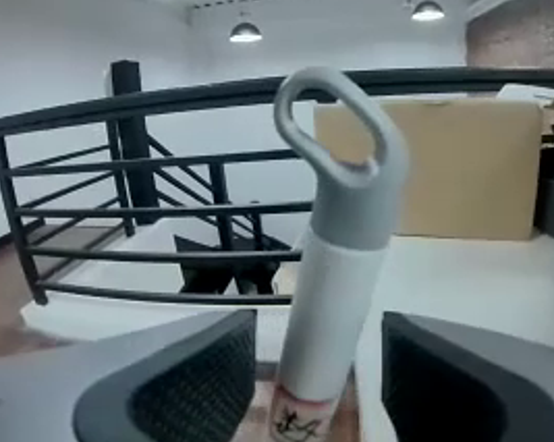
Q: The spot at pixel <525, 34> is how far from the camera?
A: Around 3.15 m.
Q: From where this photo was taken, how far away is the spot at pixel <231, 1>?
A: Close to 5.22 m.
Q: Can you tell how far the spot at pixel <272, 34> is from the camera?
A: Close to 5.41 m.
